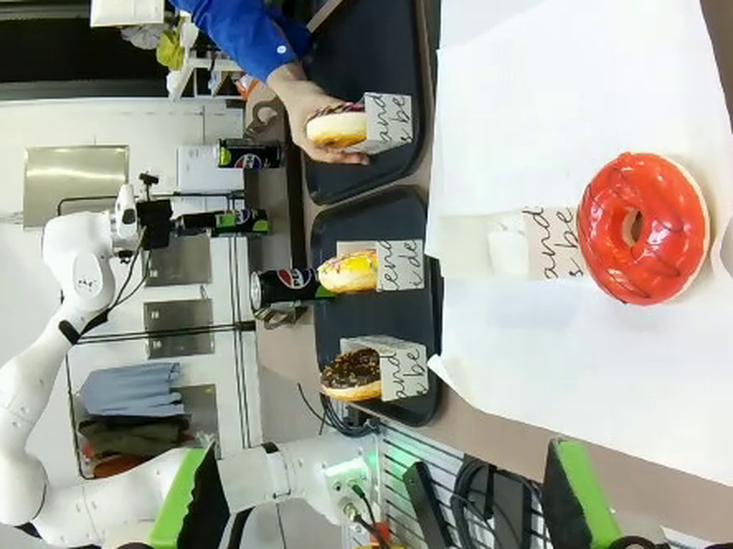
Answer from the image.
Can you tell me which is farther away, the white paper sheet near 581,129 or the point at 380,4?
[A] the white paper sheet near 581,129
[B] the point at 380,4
B
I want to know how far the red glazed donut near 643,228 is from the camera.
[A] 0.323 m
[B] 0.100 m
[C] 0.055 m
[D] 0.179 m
A
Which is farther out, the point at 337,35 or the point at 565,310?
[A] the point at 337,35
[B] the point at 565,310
A
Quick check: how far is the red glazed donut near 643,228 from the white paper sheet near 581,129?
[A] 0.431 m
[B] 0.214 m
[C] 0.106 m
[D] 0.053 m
C
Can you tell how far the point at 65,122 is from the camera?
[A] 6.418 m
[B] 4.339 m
B
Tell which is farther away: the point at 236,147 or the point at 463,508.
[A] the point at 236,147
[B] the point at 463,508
A
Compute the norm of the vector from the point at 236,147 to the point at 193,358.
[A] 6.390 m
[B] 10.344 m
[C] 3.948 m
C
